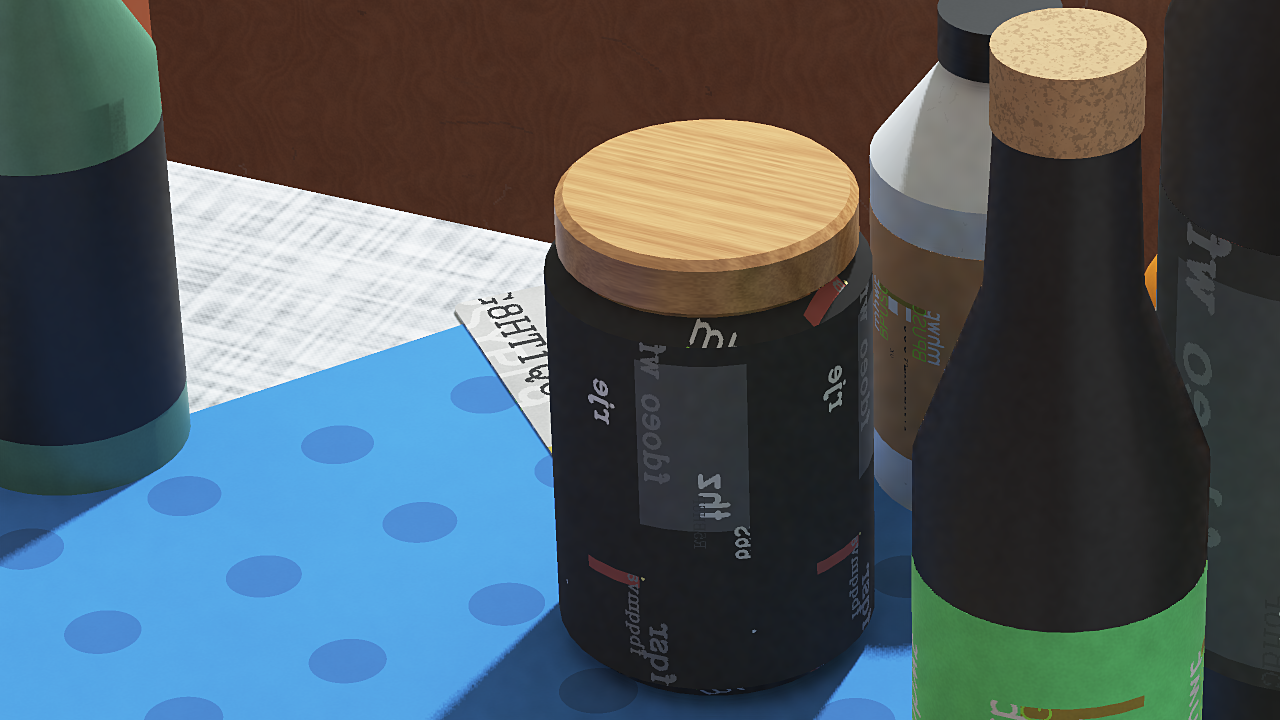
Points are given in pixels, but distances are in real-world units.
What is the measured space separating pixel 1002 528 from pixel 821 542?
6.96 inches

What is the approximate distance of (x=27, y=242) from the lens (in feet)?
3.916

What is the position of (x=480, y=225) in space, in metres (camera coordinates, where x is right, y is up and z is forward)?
(-0.051, 0.043, 1.540)

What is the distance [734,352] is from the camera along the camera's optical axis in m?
1.092

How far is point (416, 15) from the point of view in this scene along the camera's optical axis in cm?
151.0

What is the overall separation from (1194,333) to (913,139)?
14.6 cm

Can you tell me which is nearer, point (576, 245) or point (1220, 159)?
point (1220, 159)

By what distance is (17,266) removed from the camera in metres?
1.198

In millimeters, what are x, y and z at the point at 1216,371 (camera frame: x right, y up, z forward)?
(124, -2, 1042)

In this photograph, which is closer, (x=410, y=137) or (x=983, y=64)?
(x=983, y=64)

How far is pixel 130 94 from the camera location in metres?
1.188

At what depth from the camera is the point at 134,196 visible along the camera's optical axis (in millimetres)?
1200

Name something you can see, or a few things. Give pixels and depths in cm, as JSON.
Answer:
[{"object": "jar", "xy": [711, 406], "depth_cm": 109.9}]

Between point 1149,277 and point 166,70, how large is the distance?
0.466 metres

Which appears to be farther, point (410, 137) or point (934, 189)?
point (410, 137)

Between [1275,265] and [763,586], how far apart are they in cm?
16.6

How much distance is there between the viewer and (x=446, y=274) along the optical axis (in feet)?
4.340

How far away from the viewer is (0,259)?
3.929 feet
